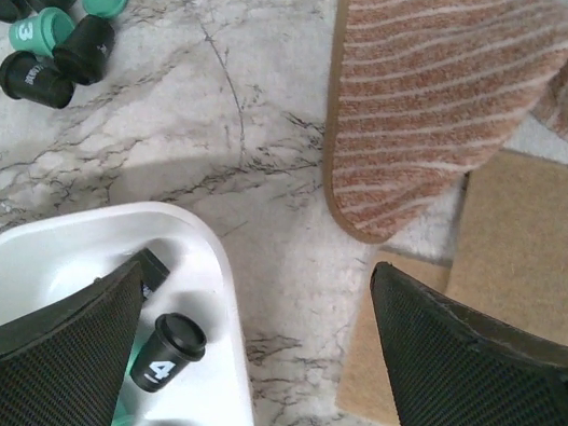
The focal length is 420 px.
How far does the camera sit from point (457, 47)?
0.803 feet

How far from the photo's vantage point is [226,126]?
30.1cm

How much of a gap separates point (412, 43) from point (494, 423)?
9.56 inches

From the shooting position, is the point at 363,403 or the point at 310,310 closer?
the point at 363,403

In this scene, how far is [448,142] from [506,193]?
0.049 metres

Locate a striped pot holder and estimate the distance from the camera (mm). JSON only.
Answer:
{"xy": [445, 83], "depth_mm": 253}

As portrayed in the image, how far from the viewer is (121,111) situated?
0.311 metres

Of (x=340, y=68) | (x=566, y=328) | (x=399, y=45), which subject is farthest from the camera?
(x=340, y=68)

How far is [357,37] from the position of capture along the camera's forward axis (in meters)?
0.294

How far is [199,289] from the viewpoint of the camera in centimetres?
27.8

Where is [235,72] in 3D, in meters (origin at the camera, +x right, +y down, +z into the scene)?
(-0.035, -0.101, 0.308)

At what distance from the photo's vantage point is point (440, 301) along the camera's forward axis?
0.356 feet

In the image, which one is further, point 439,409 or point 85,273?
point 85,273

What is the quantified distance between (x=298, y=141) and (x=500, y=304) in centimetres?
16.0

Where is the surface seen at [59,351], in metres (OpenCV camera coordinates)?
(-0.048, 0.029, 0.086)

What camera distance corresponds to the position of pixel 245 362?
20.6cm

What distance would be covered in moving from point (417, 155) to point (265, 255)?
11.3 cm

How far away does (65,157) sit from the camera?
30.9cm
